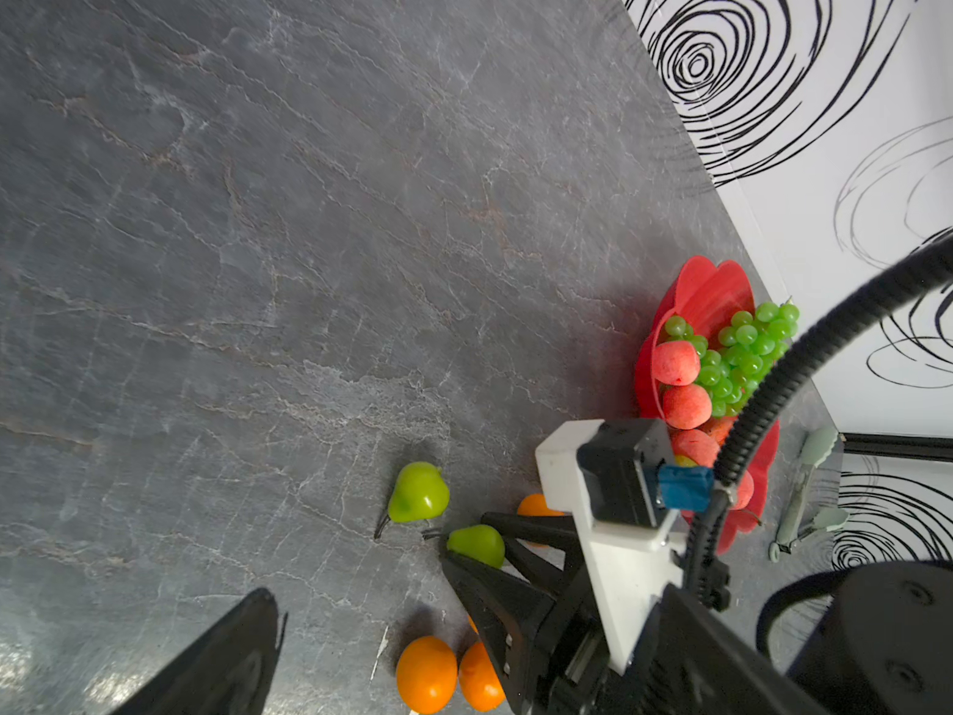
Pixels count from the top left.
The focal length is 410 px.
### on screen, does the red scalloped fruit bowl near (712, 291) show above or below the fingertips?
above

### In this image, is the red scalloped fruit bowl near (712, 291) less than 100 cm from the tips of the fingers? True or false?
true

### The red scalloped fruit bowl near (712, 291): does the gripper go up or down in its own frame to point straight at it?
down

